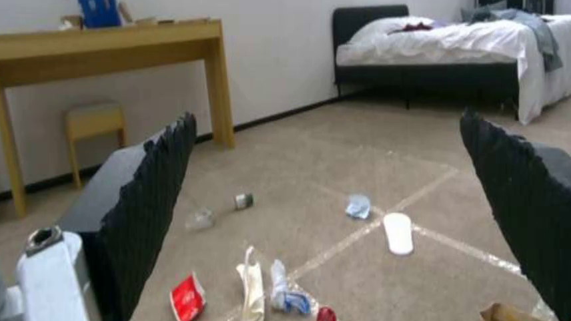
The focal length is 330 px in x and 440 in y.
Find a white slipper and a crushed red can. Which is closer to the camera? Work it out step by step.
White slipper: at (397, 225), depth ~ 129.3 cm
Crushed red can: at (189, 295), depth ~ 100.0 cm
Compare the depths: 100.0 < 129.3
Closer: crushed red can
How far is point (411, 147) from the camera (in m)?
2.098
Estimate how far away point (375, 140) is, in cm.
234.0
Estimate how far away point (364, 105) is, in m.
3.478
